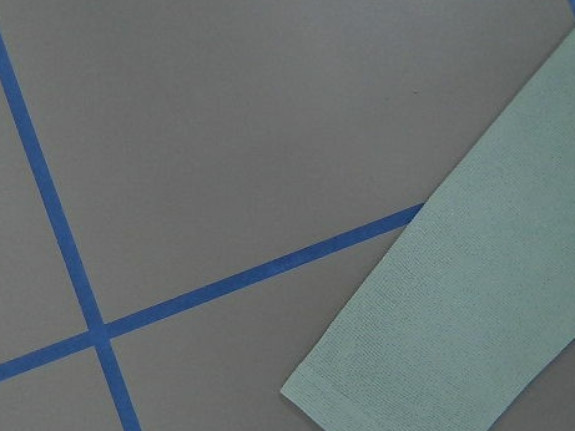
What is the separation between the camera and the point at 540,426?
0.384 metres

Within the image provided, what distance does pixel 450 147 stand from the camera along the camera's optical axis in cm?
40.7

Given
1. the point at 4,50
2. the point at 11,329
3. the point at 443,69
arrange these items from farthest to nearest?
1. the point at 443,69
2. the point at 4,50
3. the point at 11,329

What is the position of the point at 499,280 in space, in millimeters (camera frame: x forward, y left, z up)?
(393, -143, -44)

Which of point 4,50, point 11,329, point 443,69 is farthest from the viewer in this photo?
point 443,69

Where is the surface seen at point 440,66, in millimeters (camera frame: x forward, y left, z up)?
(414, -109, 106)

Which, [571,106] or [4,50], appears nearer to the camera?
[4,50]

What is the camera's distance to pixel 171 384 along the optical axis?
0.364 meters

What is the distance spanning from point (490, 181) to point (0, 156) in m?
0.327

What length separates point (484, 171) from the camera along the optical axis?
1.325 ft

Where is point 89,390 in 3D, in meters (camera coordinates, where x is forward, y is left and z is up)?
(0.358, 0.124, -0.109)

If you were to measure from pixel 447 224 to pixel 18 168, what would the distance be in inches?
11.24

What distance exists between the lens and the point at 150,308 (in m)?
0.369

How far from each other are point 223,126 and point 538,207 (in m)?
0.223

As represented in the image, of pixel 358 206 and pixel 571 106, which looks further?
pixel 571 106

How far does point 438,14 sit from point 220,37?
157 millimetres

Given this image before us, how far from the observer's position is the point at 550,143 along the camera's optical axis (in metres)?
0.412

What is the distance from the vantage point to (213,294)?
1.229 ft

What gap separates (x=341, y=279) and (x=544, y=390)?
0.512ft

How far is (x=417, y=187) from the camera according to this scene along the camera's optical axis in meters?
0.400

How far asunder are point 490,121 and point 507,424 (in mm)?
207

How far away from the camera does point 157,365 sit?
365mm

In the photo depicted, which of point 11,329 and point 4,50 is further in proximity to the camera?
point 4,50
